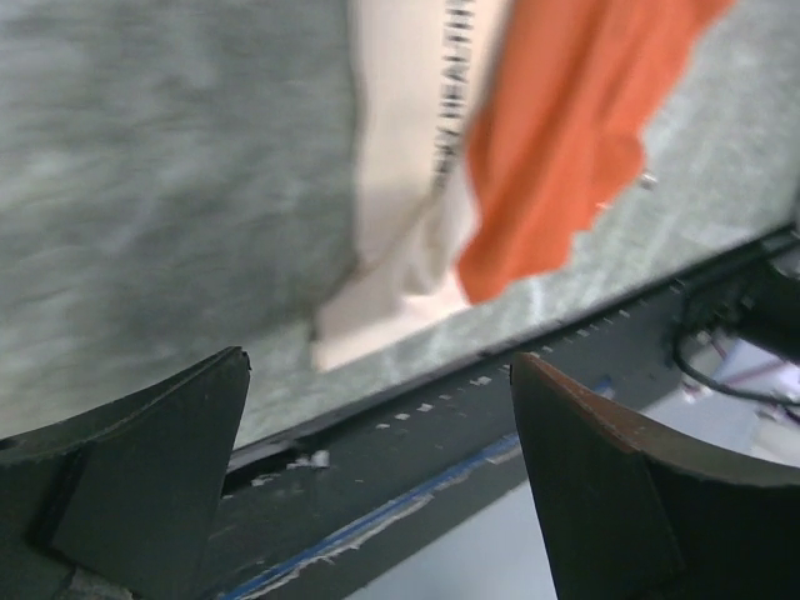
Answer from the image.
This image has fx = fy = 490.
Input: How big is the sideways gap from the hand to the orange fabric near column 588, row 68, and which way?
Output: 0.078 metres right.
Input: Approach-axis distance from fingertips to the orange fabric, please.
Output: Around 0.109 metres.
